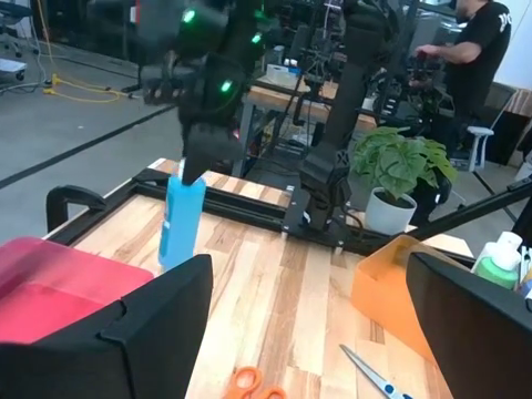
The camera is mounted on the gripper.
Q: How far should you strafe to line up with the light blue paint bottle near (184, 195)? Answer in meters. Format: JSON Use signs: + is right.
A: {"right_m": -0.144}
Q: remaining gripper advance to the light blue paint bottle near (184, 195)? Answer in meters. Format: JSON
A: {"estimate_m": 0.357}
